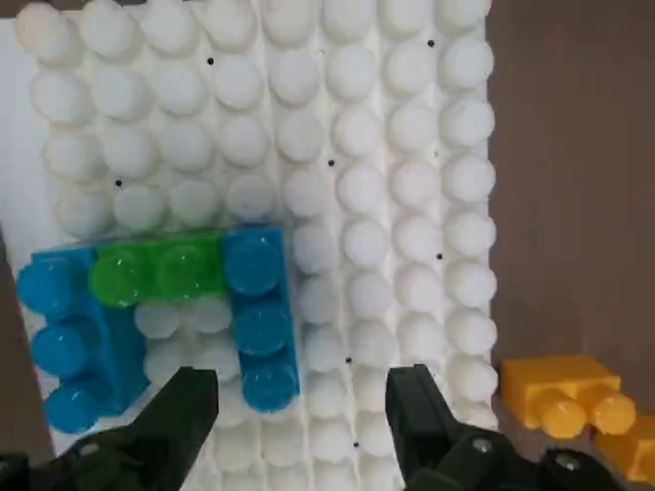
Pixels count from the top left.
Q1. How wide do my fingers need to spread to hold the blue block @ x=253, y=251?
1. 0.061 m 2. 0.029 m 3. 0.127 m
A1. 2

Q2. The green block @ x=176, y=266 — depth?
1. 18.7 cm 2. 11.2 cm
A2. 1

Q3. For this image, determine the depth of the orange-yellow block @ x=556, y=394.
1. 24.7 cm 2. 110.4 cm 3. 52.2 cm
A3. 1

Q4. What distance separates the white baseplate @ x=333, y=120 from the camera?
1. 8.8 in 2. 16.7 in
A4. 1

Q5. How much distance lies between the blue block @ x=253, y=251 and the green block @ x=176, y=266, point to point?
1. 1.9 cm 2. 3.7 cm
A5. 2

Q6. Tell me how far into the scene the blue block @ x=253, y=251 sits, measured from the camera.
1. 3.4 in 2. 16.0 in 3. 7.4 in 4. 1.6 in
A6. 3

